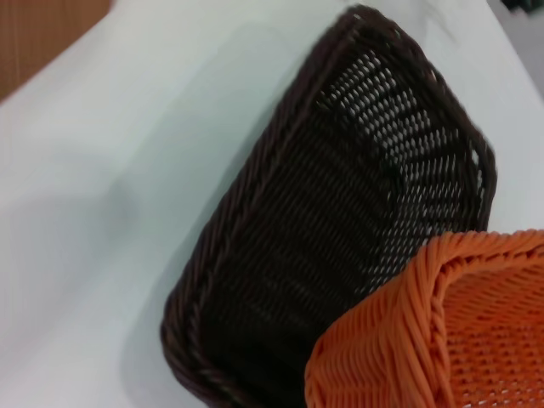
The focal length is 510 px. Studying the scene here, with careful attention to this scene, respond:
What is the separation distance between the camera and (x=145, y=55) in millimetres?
358

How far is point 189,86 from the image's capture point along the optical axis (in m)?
0.375

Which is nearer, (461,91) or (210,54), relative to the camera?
(210,54)

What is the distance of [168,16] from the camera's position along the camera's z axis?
1.229ft

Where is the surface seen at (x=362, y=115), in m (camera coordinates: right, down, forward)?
(0.072, -0.076, 0.437)

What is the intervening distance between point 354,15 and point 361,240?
7.25 inches

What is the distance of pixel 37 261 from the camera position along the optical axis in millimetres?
297

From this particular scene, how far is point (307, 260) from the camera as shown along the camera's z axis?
0.406 m

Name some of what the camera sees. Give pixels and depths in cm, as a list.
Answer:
- brown wood-toned strip (42, 35): 30.5 cm

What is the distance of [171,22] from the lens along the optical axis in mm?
375

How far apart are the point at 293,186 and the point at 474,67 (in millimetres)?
348

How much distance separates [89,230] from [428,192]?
0.903 feet

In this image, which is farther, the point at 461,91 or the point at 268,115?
the point at 461,91

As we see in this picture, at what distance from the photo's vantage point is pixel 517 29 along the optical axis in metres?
0.707

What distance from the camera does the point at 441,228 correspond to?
0.425 m

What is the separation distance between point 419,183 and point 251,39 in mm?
187

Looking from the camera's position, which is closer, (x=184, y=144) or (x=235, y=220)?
(x=235, y=220)

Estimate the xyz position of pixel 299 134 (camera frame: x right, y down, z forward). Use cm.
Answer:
(1.8, -5.7, 41.8)
